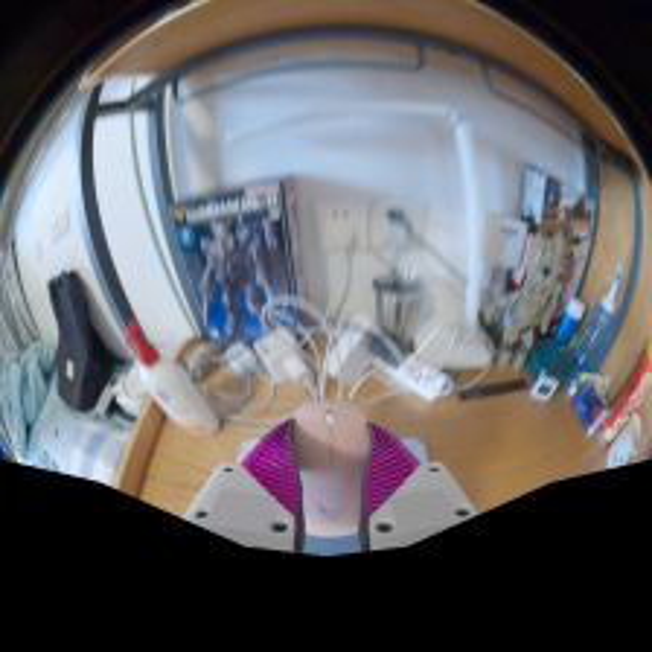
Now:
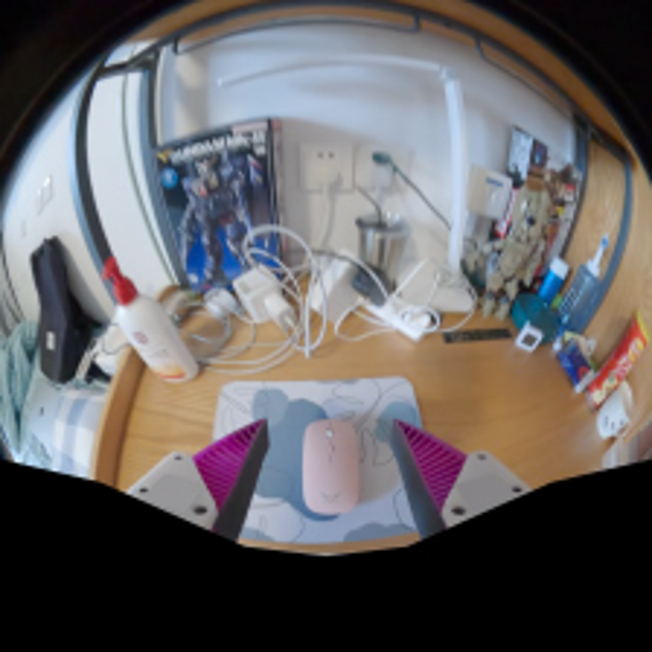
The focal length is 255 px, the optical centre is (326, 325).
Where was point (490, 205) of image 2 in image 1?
[505, 255]
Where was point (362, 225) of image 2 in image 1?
[378, 287]
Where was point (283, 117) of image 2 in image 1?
[297, 175]
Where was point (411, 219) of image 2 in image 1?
[428, 276]
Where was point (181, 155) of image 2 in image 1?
[197, 215]
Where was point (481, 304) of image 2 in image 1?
[498, 356]
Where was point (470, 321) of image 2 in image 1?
[486, 375]
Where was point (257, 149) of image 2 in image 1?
[271, 213]
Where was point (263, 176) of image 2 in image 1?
[278, 239]
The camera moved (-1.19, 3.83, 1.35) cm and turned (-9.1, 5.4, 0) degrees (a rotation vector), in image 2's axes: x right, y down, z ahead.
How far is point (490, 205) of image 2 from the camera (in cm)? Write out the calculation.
Match in image 1: (505, 255)
Lens distortion: too large to triangulate
Estimated depth ≈ 39.1 cm
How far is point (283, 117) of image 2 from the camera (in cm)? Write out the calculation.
Match in image 1: (297, 175)
Lens distortion: too large to triangulate
Estimated depth ≈ 33.5 cm
